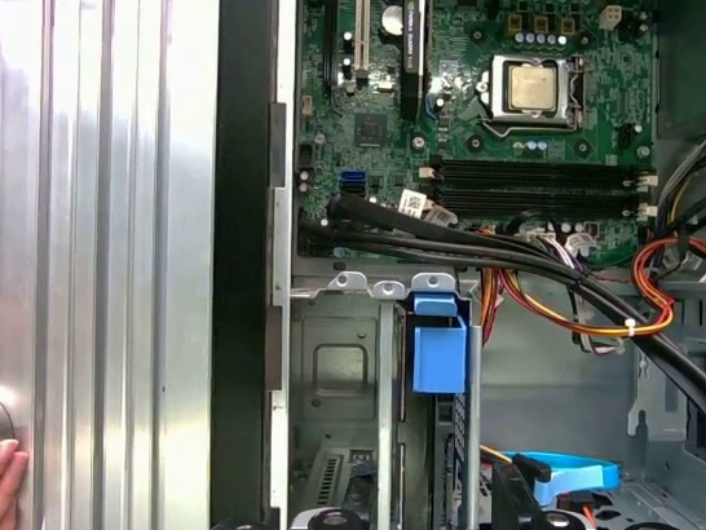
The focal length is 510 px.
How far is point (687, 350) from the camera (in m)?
0.311
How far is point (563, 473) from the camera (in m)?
0.182
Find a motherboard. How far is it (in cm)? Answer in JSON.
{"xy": [476, 96], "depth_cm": 34.7}
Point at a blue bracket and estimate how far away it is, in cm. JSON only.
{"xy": [441, 350], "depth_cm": 20.5}
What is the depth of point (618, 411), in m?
0.370
